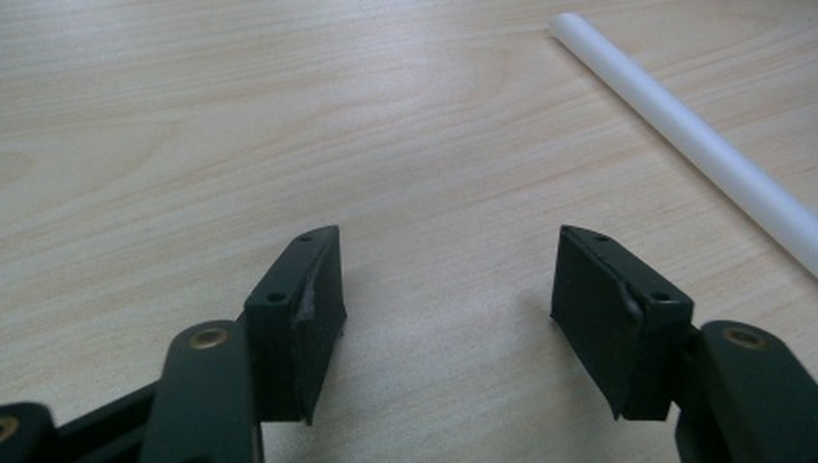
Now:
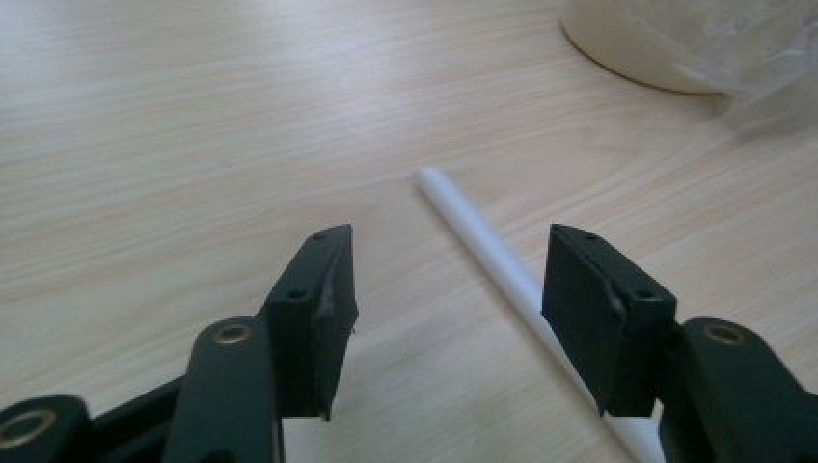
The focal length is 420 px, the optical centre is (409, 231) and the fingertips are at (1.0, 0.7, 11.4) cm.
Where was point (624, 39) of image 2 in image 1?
out of view
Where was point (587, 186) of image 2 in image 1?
[727, 46]
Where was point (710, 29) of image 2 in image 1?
out of view
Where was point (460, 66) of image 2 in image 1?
out of view
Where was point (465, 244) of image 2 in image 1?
[609, 86]
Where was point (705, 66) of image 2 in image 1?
out of view
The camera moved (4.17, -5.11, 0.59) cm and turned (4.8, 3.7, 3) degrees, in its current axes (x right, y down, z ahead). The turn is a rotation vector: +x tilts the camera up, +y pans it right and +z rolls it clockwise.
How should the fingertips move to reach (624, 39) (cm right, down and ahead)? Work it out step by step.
Match in image 1: out of view, so can't triangulate
Estimated depth ≈ 23.2 cm
Right of the camera ≈ 12.0 cm
Down from the camera ≈ -10.7 cm
From the fingertips = (right, down, depth) - fingertips = (12.0, -10.7, 23.2) - (1.0, 0.7, 11.4) = (11.0, -11.4, 11.8) cm
Would closing now pinch that exact spot? no
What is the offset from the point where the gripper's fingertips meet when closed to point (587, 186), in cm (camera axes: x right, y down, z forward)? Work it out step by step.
Match in image 1: (727, 46)
Lens distortion: small
Corrected for the turn = (727, 46) rotated by (-4.8, -3.7, -3) degrees = (669, 79)
Disparity in y = 79 - 186 = -107 px
Pixels from centre = 79 - 231 = -152 px
Depth = (focal length · move down - pixels from centre · move ahead) / disparity = (420 · (-5.11) - (-152) · 0.59) / (-107) = (-2146.2 - (-89.68)) / (-107) = -2056.52 / (-107) = 19.2 cm
Right of the camera = (x - centre x) · depth / focal length = (587 - 409) · 19.2 / 420 = 8.1 cm
Down from the camera = (y - centre y) · depth / focal length = (186 - 231) · 19.2 / 420 = -2.1 cm
From the fingertips = (right, down, depth) - fingertips = (8.1, -2.1, 19.2) - (1.0, 0.7, 11.4) = (7.1, -2.8, 7.8) cm
Would closing now pinch that exact spot? no
